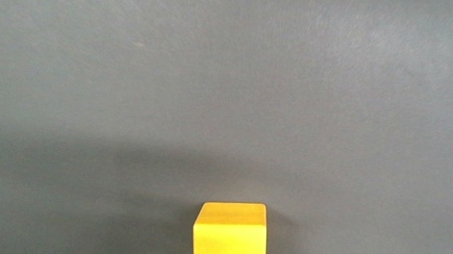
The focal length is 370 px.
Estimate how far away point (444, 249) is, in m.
0.311
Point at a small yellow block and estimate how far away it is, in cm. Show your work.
Location: (228, 229)
Edge pixels: (193, 246), (265, 246)
Apparent size = 265 - 193 = 72 px
True size ~ 4.9 cm
Depth = focal length * true size / apparent size = 370 * 4.9 / 72 = 25.2 cm
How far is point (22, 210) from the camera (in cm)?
30.2
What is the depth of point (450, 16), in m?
0.275
